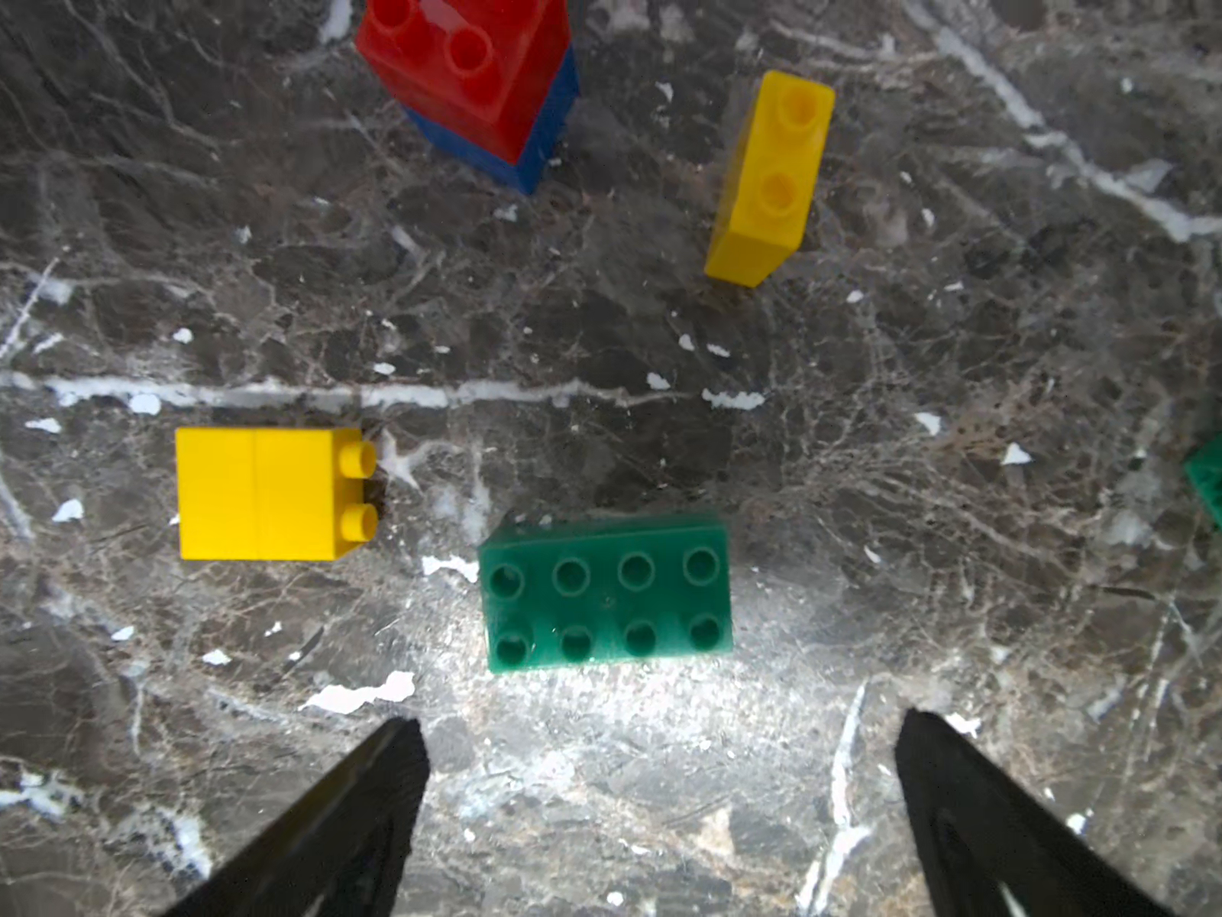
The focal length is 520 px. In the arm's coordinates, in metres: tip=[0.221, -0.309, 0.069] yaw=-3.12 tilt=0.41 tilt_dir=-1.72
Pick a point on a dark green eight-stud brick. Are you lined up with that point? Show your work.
Dark green eight-stud brick: pixel (607, 590)
Spot straight below the gripper: (643, 652)
Error right in the image ≈ -0.009 m
Error up in the image ≈ 0.014 m
Image right, in the arm's axes = (cos(yaw), sin(yaw)) = (cos(-3.12), sin(-3.12)) = (-1.000, -0.022)
Image up, in the arm's axes = (-sin(yaw), cos(yaw)) = (0.022, -1.000)
Move = error right × image right + error up × image up = -0.009 × (-1.000, -0.022) + 0.014 × (0.022, -1.000) = (0.009, -0.014) m
New position = tip + move = (0.221, -0.309) + (0.009, -0.014) = (0.230, -0.323) m
Distance to move = √(0.009² + (-0.014)²) = 0.017 m
Lined up (within 0.02 m)? 0.017 < 0.02, so yes
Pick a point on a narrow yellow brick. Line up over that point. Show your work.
Narrow yellow brick: pixel (771, 179)
Spot straight below the gripper: (643, 652)
Error right in the image ≈ 0.026 m
Error up in the image ≈ 0.100 m
Image right, in the arm's axes = (cos(yaw), sin(yaw)) = (cos(-3.12), sin(-3.12)) = (-1.000, -0.022)
Image up, in the arm's axes = (-sin(yaw), cos(yaw)) = (0.022, -1.000)
Move = error right × image right + error up × image up = 0.026 × (-1.000, -0.022) + 0.100 × (0.022, -1.000) = (-0.024, -0.101) m
New position = tip + move = (0.221, -0.309) + (-0.024, -0.101) = (0.197, -0.410) m
Distance to move = √((-0.024)² + (-0.101)²) = 0.104 m
Lined up before the move (within 0.02 m)? 0.104 ≥ 0.02, so no
